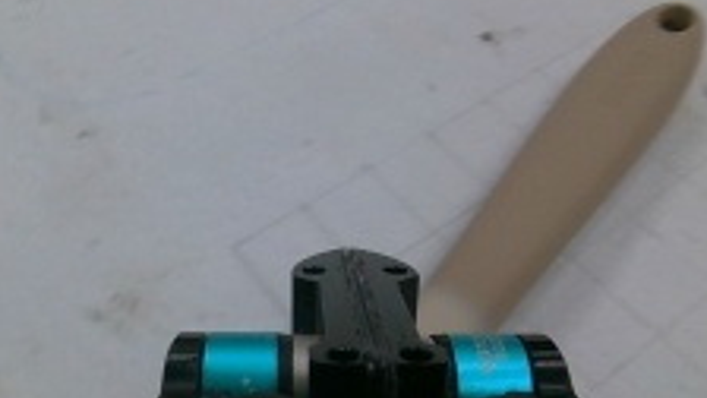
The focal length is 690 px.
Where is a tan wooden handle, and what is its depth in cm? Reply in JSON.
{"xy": [617, 99], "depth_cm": 16.6}
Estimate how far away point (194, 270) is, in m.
0.154
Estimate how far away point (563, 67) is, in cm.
18.6
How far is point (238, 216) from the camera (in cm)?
16.1
